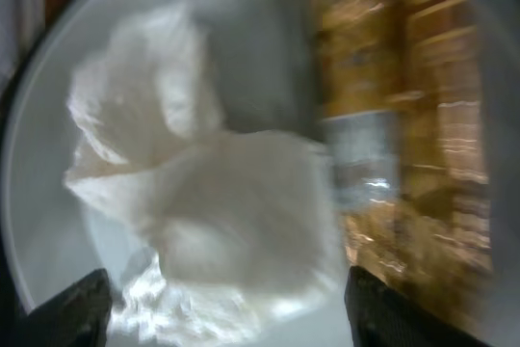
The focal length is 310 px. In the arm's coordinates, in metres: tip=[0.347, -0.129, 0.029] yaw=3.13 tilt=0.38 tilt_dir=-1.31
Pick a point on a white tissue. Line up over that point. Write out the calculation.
White tissue: at (218, 193)
Where the gripper would land: (228, 282)
Offset right in the picture ≈ -0.002 m
Offset up in the picture ≈ 0.029 m
Picture right, in the arm's axes = (cos(yaw), sin(yaw)) = (cos(3.13), sin(3.13)) = (-1.000, 0.012)
Picture up, in the arm's axes = (-sin(yaw), cos(yaw)) = (-0.012, -1.000)
Move = offset right × picture right + offset up × picture up = -0.002 × (-1.000, 0.012) + 0.029 × (-0.012, -1.000) = (0.002, -0.029) m
Goal = tip + move = (0.347, -0.129) + (0.002, -0.029) = (0.349, -0.158) m
Distance to move = √(0.002² + (-0.029)²) = 0.029 m
Lined up before the move (within 0.02 m)? 0.029 ≥ 0.02, so no
